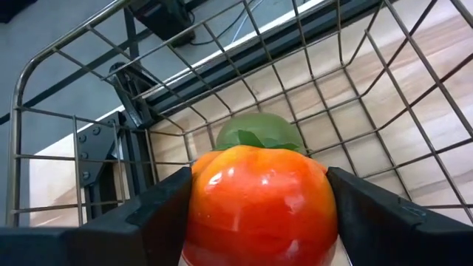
<question>If I tell someone to run a cable straight from the camera to one object, which needs more cable, the red-orange tomato at <261, 222> or the green fruit at <260, 129>? Answer in JSON.</question>
<answer>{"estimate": "the green fruit"}</answer>
<question>Is `depth(the green fruit at <260, 129>) - depth(the red-orange tomato at <261, 222>)` negative or positive? Answer in JSON.</question>
<answer>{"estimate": "positive"}</answer>
